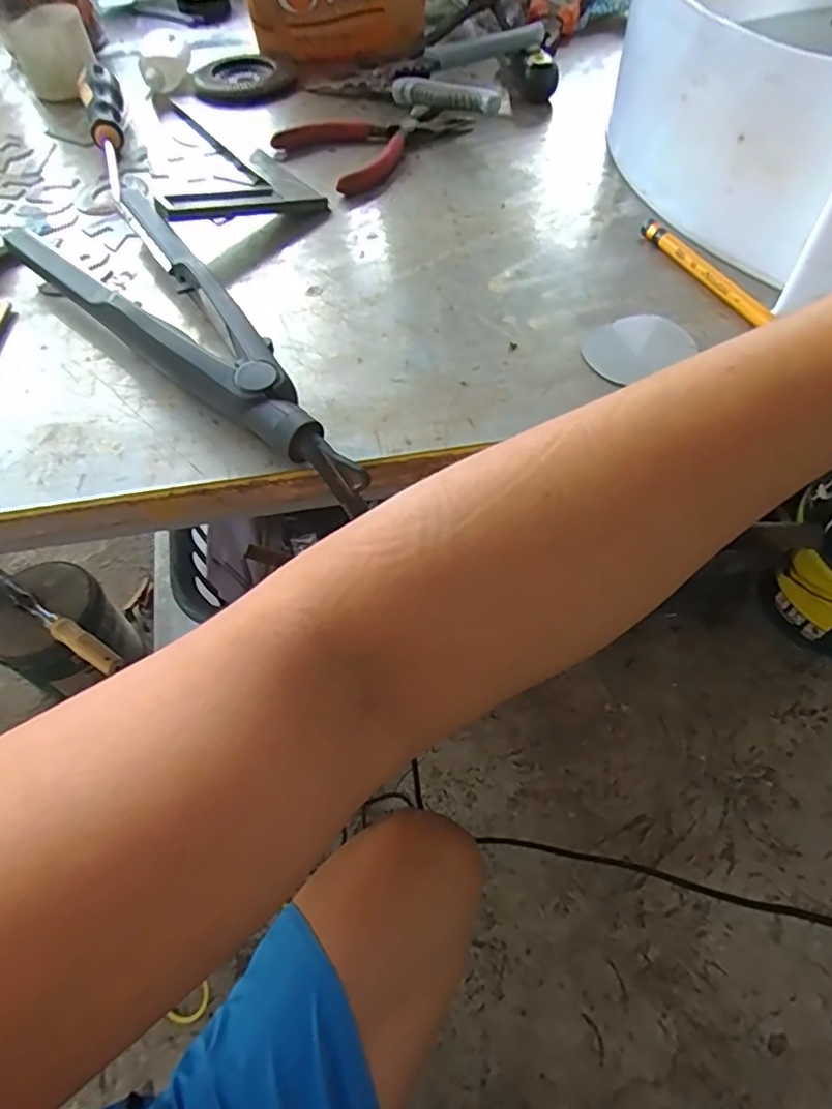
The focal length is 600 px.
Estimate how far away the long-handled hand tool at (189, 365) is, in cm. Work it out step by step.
Edges: (11, 228), (367, 507)
Actual span across the line of sight ≈ 23.8 cm
Span in the image = √((367 − 11)² + (507 − 228)²) = 452 px
Distance = focal length × actual span ÷ span in the image = 600 × 23.8 ÷ 452 = 31.6 cm
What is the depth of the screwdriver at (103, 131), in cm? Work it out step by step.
Edges: (82, 71), (121, 202)
Actual span across the line of sight ≈ 10.8 cm
Span in the image = √((121 − 82)² + (202 − 71)²) = 137 px
Distance = focal length × actual span ÷ span in the image = 600 × 10.8 ÷ 137 = 47.3 cm
